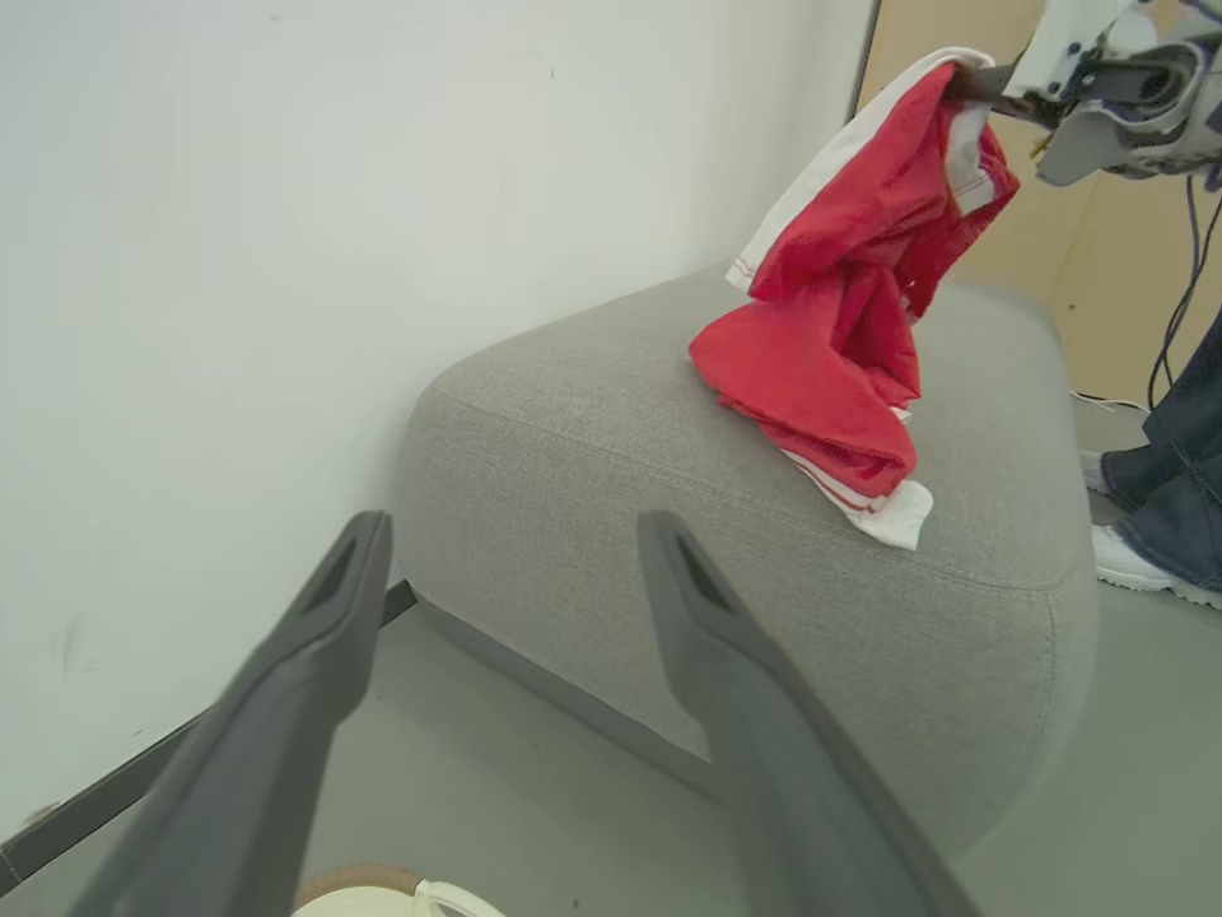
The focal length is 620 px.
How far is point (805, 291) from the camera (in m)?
0.427
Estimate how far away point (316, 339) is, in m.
0.519
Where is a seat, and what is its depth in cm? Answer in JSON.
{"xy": [630, 419], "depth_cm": 47.3}
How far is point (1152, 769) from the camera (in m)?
0.570
